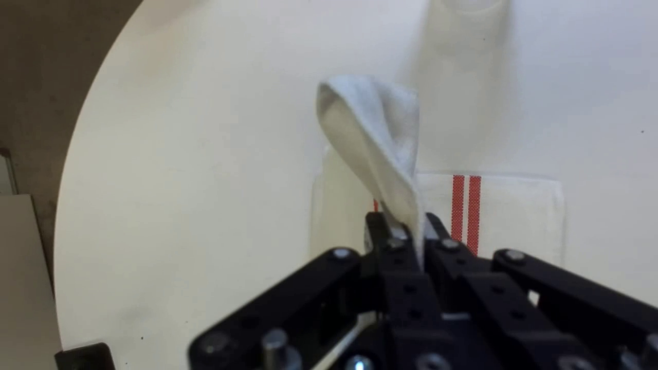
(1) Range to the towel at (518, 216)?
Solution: 35.3cm.
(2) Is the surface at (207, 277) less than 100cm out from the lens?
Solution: Yep.
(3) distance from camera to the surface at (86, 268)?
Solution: 47.8cm.
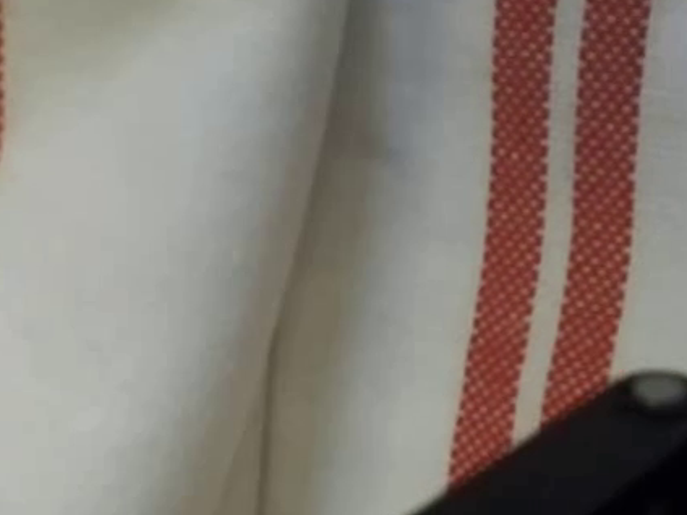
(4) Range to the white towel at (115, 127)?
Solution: 20.1cm.
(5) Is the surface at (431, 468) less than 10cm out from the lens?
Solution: Nope.
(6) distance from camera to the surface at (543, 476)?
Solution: 10.7cm.
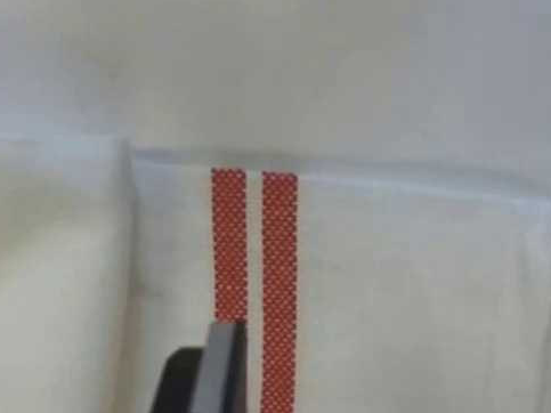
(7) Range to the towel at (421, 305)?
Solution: 23.3cm.
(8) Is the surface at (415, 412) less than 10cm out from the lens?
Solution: Nope.
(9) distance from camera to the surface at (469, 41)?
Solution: 22.1cm.
